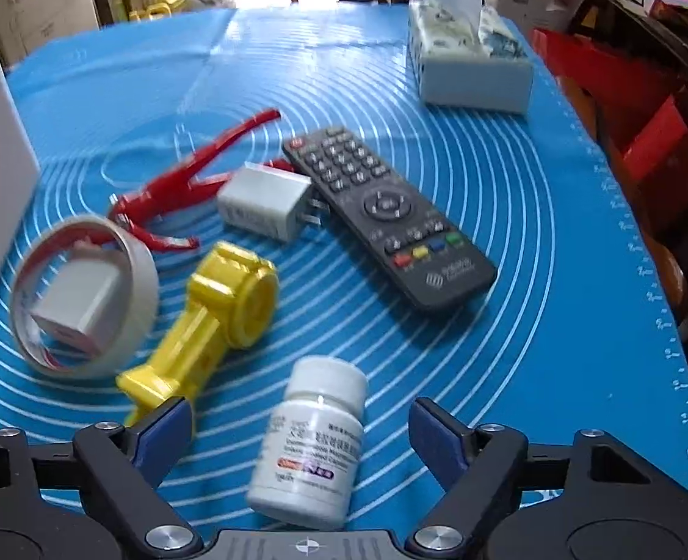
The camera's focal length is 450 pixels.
Operator: For my depth test, please say which of the spot at (429, 331) and the spot at (572, 126) is the farther object.
Robot: The spot at (572, 126).
Operator: distance camera the spot at (237, 70)
(in cm)
Robot: ~39.3 cm.
Operator: How far does the camera sit from the spot at (408, 471), in cm?
Robot: ~17.8 cm.
Operator: Depth of the spot at (79, 271) from the viewer, in cm?
Robot: ~21.0 cm.
Operator: At what distance from the camera does the spot at (146, 214) appear, in cm?
Robot: ~24.1 cm.
